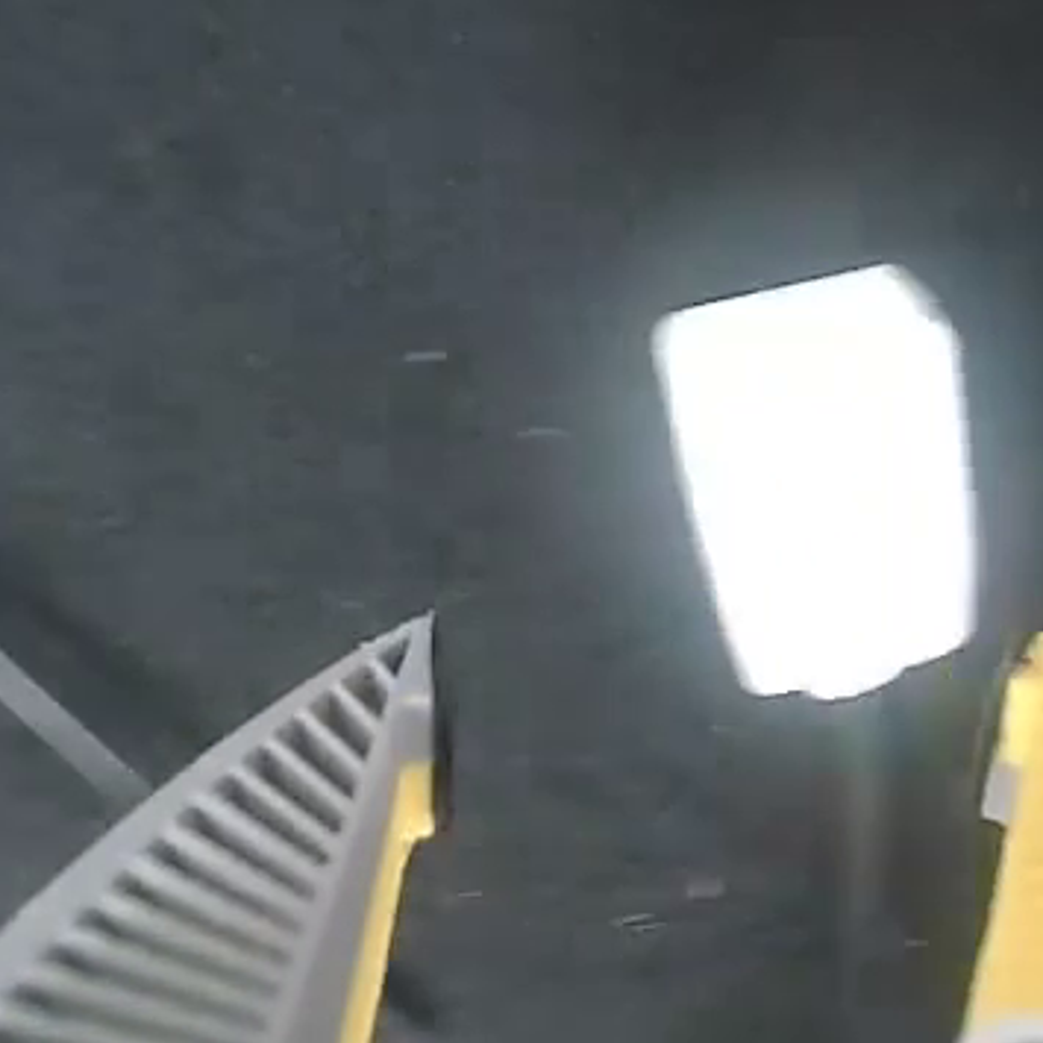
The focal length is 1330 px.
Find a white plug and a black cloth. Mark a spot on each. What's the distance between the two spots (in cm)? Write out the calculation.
White plug: pixel (815, 477), depth ≈ 17.1 cm
Black cloth: pixel (274, 80), depth ≈ 14.5 cm
Gap across the image ≈ 7.6 cm
Depth gap = 17.1 - 14.5 = 2.6 cm
Straight-line distance = sqrt(gap across the image^2 + depth gap^2) = sqrt(7.6^2 + 2.6^2) = 8.0 cm
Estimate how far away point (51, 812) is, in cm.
19.4
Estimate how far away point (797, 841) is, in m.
0.206
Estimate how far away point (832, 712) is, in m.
0.193
